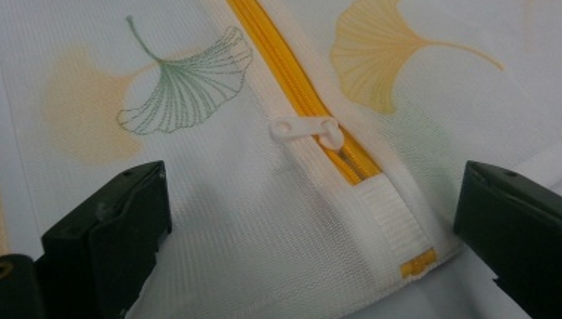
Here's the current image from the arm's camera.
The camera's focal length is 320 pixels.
Prompt: Is it the case that the point at (448, 208) lies farther from the camera than the point at (27, 144)? True or false?
Response: false

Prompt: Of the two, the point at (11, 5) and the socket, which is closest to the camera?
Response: not found

Prompt: Point to the white plastic slider.
Response: (307, 129)

